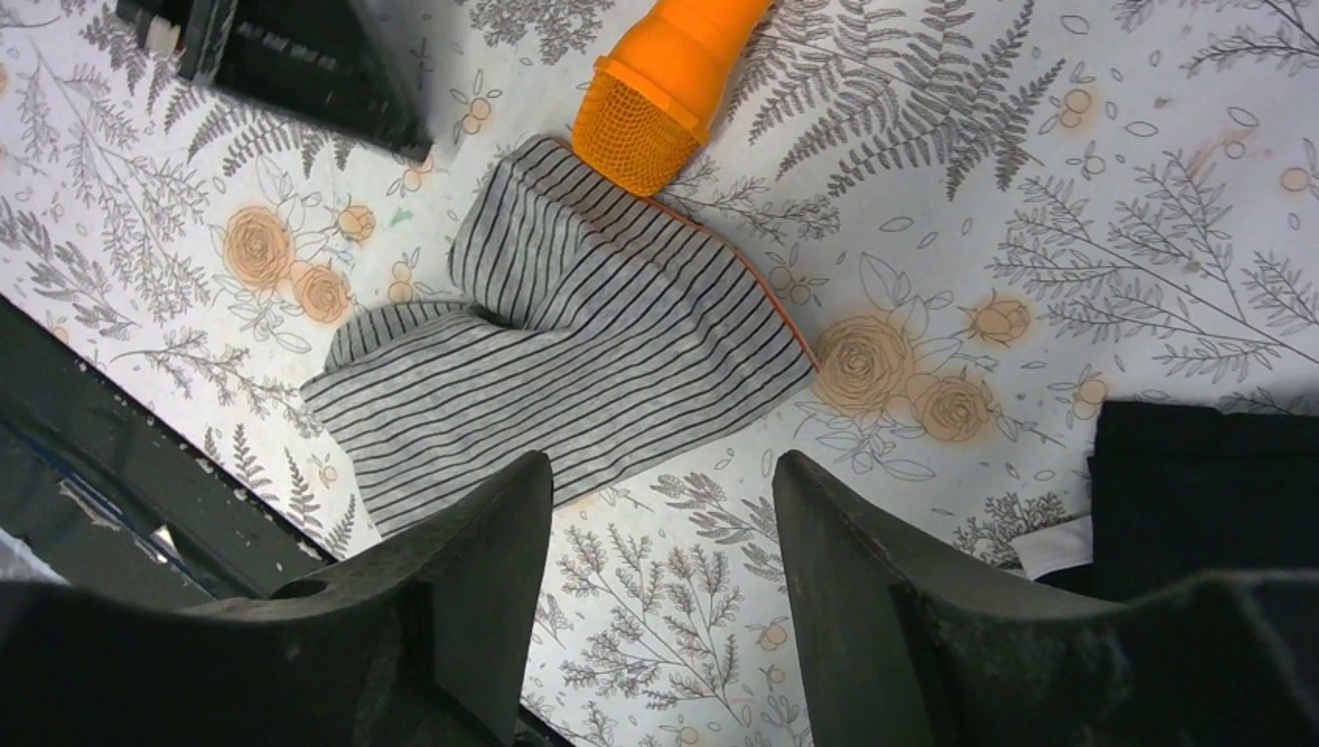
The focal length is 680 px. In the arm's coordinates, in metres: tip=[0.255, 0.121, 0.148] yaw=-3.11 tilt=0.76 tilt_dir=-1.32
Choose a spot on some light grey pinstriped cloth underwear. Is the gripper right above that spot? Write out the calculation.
Light grey pinstriped cloth underwear: at (616, 350)
Spot straight below the gripper: (727, 388)
Error right in the picture ≈ -0.038 m
Error up in the picture ≈ 0.016 m
Picture right, in the arm's axes = (cos(yaw), sin(yaw)) = (cos(-3.11), sin(-3.11)) = (-1.000, -0.032)
Picture up, in the arm's axes = (-sin(yaw), cos(yaw)) = (0.032, -1.000)
Move = error right × picture right + error up × picture up = -0.038 × (-1.000, -0.032) + 0.016 × (0.032, -1.000) = (0.039, -0.015) m
Goal = tip + move = (0.255, 0.121) + (0.039, -0.015) = (0.294, 0.106) m
Distance to move = √(0.039² + (-0.015)²) = 0.042 m
Lined up (within 0.02 m)? 0.042 ≥ 0.02, so no
